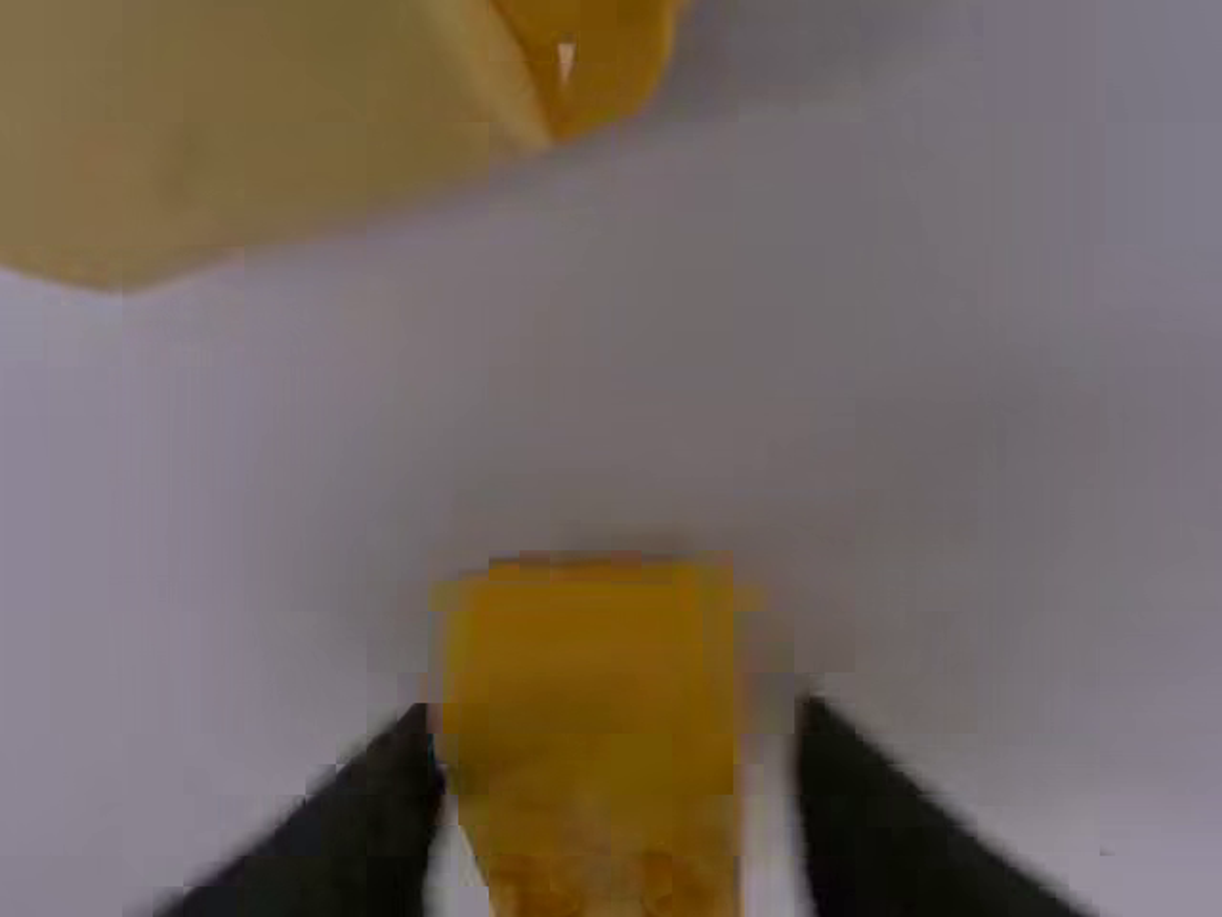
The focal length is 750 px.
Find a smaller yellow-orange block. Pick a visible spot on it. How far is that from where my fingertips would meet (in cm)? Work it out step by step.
Where the fingertips would meet: at (618, 742), depth ≈ 9.5 cm
Smaller yellow-orange block: at (596, 677), depth ≈ 7.4 cm
Ahead = object depth − fingertip depth = 7.4 − 9.5 = -2.1 cm
Right of the fingertips ≈ -0.2 cm
Down from the fingertips ≈ -1.4 cm
Straight-line distance = √(ahead² + right² + down²) = √((-2.1)² + (-0.2)² + (-1.4)²) = 2.5 cm
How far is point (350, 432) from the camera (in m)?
0.084
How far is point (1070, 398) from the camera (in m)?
0.074
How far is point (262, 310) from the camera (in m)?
0.077
